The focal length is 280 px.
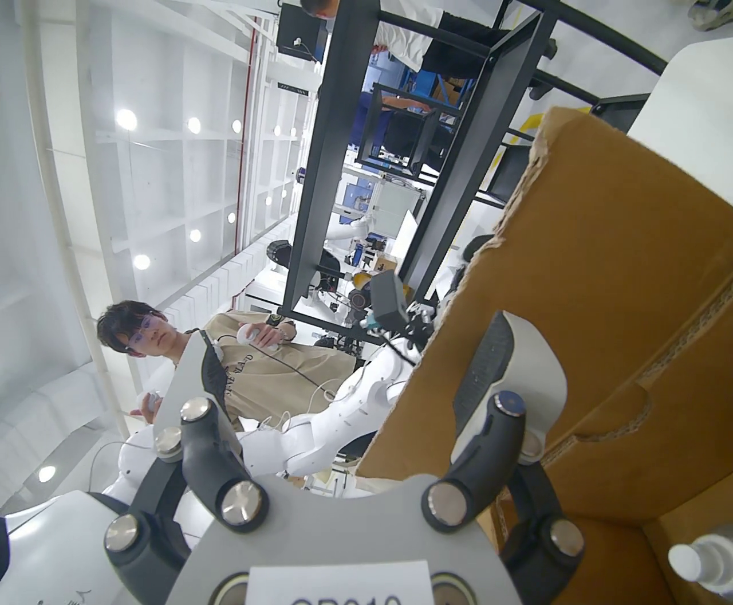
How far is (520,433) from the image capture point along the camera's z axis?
72 mm

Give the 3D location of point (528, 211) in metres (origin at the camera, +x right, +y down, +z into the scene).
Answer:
(0.068, -0.037, 0.105)

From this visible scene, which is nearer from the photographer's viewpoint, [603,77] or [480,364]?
[480,364]

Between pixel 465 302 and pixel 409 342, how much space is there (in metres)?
0.256

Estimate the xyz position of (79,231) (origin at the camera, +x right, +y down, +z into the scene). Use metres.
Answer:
(-3.958, -1.070, 3.759)

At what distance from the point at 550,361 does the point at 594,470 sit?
168mm

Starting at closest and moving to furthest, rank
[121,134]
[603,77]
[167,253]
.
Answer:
1. [603,77]
2. [121,134]
3. [167,253]

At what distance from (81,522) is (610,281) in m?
0.593

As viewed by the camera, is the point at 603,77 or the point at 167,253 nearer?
the point at 603,77

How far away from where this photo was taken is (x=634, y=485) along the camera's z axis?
17.7cm

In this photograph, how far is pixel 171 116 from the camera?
435.7cm

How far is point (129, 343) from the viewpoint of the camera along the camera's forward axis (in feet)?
2.997

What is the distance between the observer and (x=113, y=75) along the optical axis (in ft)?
11.069

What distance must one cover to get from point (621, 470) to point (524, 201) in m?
0.199

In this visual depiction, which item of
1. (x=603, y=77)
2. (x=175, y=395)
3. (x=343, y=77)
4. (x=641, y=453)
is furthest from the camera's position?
(x=603, y=77)

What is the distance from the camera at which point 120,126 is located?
373.1 centimetres

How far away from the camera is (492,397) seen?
0.078 metres

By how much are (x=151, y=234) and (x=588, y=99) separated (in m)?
5.758

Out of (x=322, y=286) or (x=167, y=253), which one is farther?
(x=167, y=253)

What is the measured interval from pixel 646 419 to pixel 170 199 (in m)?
6.189

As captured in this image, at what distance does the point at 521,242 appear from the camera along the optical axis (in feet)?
0.362

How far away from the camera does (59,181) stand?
347.7 centimetres

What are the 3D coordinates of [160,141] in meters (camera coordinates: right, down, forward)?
(-3.197, -2.684, 4.324)
